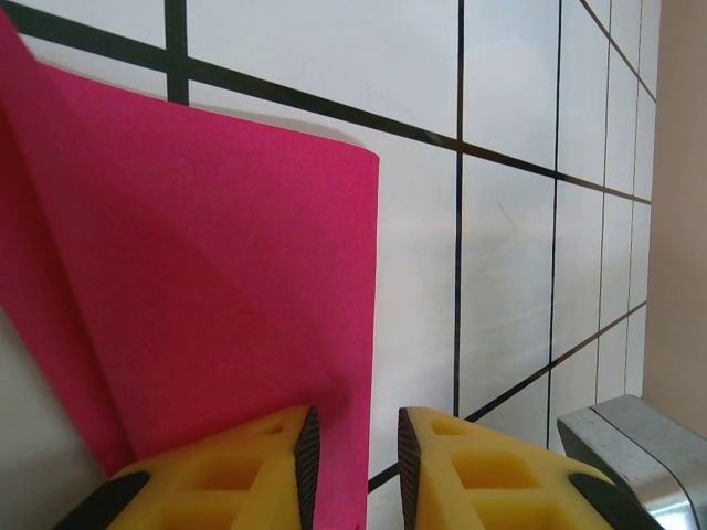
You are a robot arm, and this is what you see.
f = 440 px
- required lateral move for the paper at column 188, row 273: left
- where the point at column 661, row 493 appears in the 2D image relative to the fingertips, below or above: below
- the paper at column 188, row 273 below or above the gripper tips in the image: above
